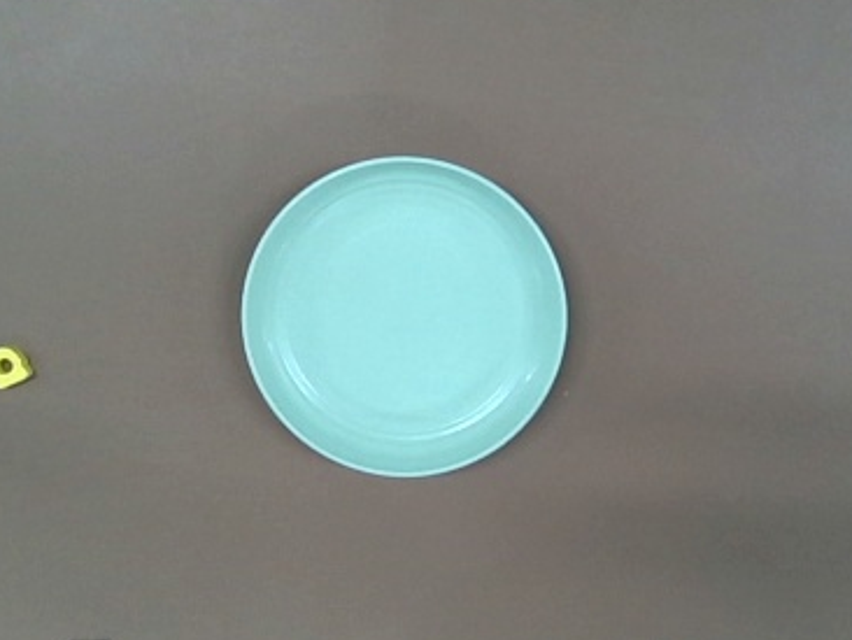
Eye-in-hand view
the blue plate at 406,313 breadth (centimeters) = 20.0
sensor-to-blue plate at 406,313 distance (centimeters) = 57.2
